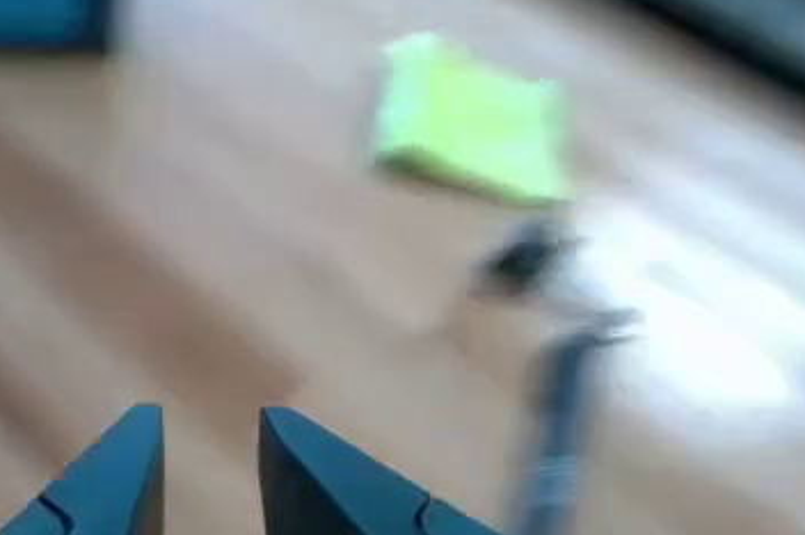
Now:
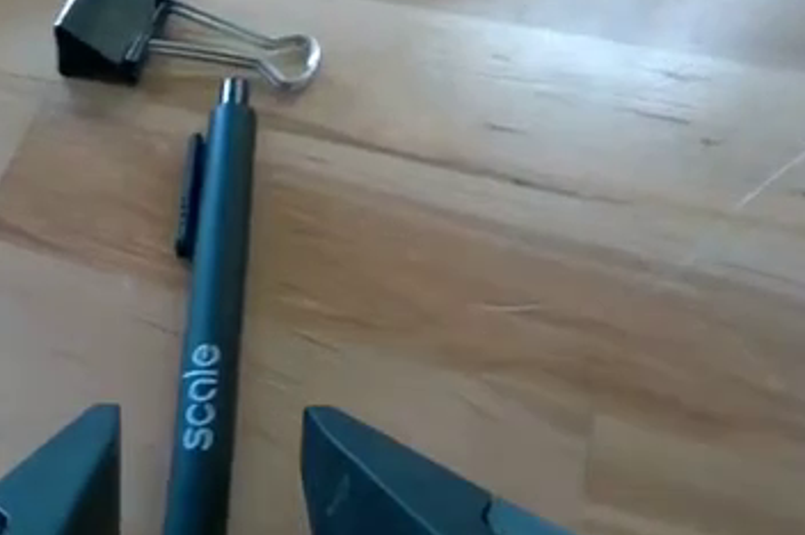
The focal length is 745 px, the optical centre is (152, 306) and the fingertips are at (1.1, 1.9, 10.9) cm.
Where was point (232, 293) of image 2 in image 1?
[576, 439]
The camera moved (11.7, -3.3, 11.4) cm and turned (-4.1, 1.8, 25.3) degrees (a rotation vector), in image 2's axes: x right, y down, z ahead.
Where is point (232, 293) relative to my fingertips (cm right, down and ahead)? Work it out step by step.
In image 1: (576, 439)
Lens distortion: small
Corrected for the turn = (576, 439) rotated by (4.1, -1.8, -25.3) degrees = (550, 200)
Parallax in x = 550 − 232 = 318 px
Pixels from centre = 550 − 152 = 398 px
Depth = (focal length × move right − pixels from centre × move ahead) ÷ parallax = (745 × 11.7 − 398 × 11.4) ÷ 318 = (8716.5 − 4537.2) ÷ 318 = 4179.3 ÷ 318 = 13.1 cm
Right of the camera = (x − centre x) × depth ÷ focal length = (232 − 152) × 13.1 ÷ 745 = 1.4 cm
Down from the camera = (y − centre y) × depth ÷ focal length = (293 − 306) × 13.1 ÷ 745 = -0.2 cm
Offset = (right, down, depth) − fingertips = (1.4, -0.2, 13.1) − (1.1, 1.9, 10.9) = (0.3, -2.1, 2.2) cm
Between the fingers? no
